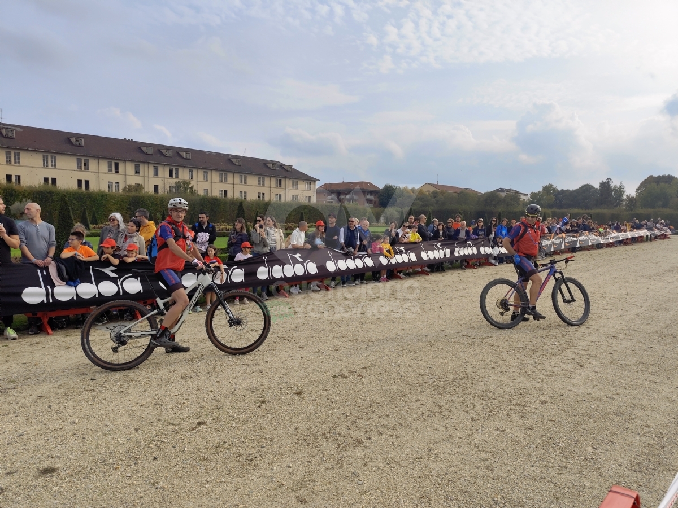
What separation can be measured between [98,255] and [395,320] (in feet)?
17.5

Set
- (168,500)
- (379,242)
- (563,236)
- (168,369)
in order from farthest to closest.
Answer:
(563,236) > (379,242) > (168,369) > (168,500)

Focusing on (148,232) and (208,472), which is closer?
(208,472)

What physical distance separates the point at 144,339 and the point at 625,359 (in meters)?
5.97

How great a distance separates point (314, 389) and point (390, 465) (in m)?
1.57

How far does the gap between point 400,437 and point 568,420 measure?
1559 millimetres

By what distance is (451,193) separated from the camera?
56.2 metres

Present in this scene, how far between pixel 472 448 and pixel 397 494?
896mm

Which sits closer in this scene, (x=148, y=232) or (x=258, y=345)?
(x=258, y=345)

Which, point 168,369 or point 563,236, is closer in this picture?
point 168,369

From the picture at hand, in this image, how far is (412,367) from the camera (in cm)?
546

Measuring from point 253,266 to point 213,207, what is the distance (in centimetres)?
3179

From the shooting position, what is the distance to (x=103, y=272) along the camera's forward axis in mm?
7816

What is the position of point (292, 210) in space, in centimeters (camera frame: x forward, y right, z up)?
(3338, -334, 314)

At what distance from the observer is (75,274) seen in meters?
7.46

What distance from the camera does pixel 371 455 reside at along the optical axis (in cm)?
344

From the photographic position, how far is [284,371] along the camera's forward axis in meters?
5.32

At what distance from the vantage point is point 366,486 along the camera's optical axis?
120 inches

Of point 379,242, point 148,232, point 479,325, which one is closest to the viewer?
point 479,325

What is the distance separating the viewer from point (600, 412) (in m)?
4.24

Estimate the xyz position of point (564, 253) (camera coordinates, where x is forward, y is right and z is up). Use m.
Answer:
(23.94, 11.75, 0.04)

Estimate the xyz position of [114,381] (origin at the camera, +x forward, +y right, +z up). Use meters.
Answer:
(5.02, -2.45, -1.39)

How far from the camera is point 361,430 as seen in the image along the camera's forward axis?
382cm
